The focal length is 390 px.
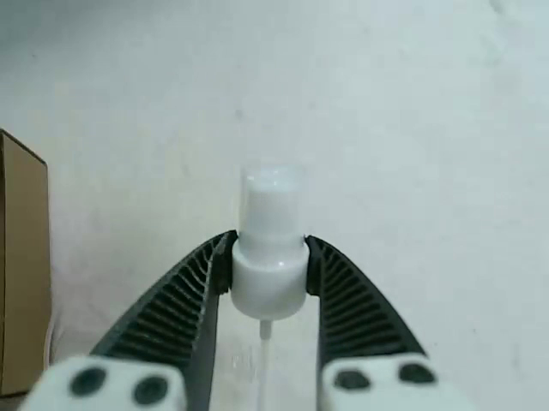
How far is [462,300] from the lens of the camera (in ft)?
0.853

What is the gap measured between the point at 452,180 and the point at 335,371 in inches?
9.88

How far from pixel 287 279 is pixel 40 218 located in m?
0.224

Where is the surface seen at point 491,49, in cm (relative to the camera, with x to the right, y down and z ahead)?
(18.3, -13.6, 33.6)

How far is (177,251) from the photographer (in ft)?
0.902

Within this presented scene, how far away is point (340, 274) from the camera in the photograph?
114 mm

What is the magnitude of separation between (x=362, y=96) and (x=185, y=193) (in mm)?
164

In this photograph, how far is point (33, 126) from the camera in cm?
31.2

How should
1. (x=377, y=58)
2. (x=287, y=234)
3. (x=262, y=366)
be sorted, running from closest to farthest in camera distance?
(x=287, y=234)
(x=262, y=366)
(x=377, y=58)

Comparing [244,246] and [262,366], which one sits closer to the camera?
[244,246]

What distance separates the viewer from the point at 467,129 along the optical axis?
0.307 metres

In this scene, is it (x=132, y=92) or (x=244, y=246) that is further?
(x=132, y=92)

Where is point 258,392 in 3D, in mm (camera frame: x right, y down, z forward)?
(-14, 116, 240)

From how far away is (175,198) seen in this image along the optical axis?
0.951 ft

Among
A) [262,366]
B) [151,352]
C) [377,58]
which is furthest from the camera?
[377,58]

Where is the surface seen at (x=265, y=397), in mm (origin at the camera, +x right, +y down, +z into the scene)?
(-10, 118, 239)

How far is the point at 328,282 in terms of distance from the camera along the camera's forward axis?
0.373ft

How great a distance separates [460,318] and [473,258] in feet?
0.145

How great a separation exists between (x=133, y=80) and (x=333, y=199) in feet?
0.653

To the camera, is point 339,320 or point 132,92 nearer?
point 339,320

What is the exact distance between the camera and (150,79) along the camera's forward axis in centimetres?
33.2

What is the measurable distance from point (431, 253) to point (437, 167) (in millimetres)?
68

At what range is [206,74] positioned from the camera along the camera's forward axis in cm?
33.2
